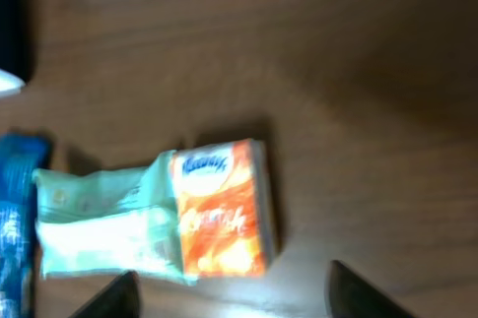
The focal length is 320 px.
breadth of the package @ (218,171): 5 cm.
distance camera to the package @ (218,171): 17 cm.
